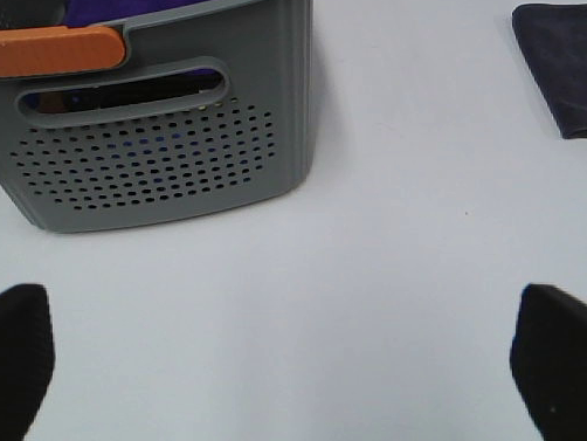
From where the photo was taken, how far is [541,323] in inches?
4.44

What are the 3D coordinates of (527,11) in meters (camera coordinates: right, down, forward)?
(0.233, -0.208, 0.567)

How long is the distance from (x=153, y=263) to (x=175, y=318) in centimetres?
4.9

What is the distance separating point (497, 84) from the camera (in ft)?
1.702

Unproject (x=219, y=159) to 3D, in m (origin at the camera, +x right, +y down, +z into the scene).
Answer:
(-0.051, -0.042, 0.395)

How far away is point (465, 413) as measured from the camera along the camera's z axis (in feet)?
1.163

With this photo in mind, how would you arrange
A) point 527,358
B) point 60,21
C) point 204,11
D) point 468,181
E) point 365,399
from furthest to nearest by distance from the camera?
1. point 60,21
2. point 468,181
3. point 365,399
4. point 204,11
5. point 527,358

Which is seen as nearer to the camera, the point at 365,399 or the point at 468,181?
the point at 365,399

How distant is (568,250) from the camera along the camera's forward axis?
1.364ft

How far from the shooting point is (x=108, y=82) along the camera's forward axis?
12.43 inches

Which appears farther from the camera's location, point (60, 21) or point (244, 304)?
point (60, 21)

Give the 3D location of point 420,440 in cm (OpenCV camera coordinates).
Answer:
(7.3, 12.5, 34.7)

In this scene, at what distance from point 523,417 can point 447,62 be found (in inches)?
12.75

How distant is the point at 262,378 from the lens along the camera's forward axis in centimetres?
37.3

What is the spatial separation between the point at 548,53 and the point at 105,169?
40.8 centimetres

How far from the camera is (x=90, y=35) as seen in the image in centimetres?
28.4

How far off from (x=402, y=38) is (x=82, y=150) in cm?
34.3

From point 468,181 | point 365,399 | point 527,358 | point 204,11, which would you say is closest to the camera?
point 527,358

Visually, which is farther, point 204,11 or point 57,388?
point 57,388

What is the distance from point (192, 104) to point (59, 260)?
0.572 feet

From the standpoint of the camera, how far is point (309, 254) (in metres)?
0.424

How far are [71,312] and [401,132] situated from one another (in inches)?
11.58

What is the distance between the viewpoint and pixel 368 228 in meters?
0.435
